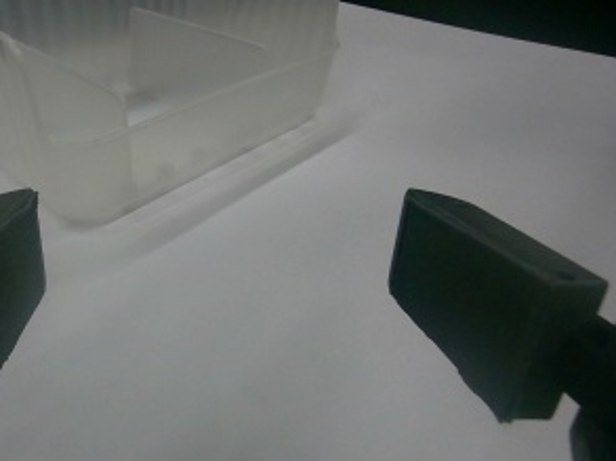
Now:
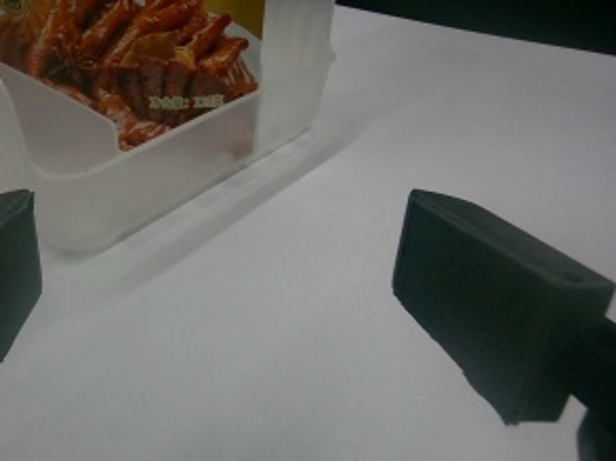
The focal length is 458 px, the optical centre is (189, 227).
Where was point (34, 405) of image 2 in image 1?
[41, 357]
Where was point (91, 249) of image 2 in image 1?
[98, 221]
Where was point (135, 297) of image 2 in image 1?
[139, 265]
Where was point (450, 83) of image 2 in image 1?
[454, 78]
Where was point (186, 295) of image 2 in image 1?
[187, 265]
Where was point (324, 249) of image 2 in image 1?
[322, 228]
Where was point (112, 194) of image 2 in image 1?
[120, 167]
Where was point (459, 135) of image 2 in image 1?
[459, 127]
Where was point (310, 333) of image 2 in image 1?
[304, 302]
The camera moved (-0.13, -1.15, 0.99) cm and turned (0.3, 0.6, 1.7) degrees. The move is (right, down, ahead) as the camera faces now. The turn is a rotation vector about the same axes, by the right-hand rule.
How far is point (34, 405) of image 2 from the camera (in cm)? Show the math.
Match in image 1: (41, 357)
Lens distortion: small
With the camera's turn undone = (41, 357) rotated by (-0.3, -0.6, -1.7) degrees = (39, 364)
Disparity in y = 364 − 405 = -41 px
Pixels from centre = 364 − 227 = 137 px
Depth = (focal length × move down − pixels from centre × move ahead) / disparity = (458 × (-1.15) − 137 × 0.99) / (-41) = (-526.7 − 135.63) / (-41) = -662.33 / (-41) = 16.2 cm
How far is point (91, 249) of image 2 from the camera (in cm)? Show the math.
Match in image 1: (98, 221)
Lens distortion: small
With the camera's turn undone = (98, 221) rotated by (-0.3, -0.6, -1.7) degrees = (93, 226)
Disparity in y = 226 − 249 = -23 px
Pixels from centre = 226 − 227 = -1 px
Depth = (focal length × move down − pixels from centre × move ahead) / disparity = (458 × (-1.15) − (-1) × 0.99) / (-23) = (-526.7 − (-0.99)) / (-23) = -525.71 / (-23) = 22.9 cm
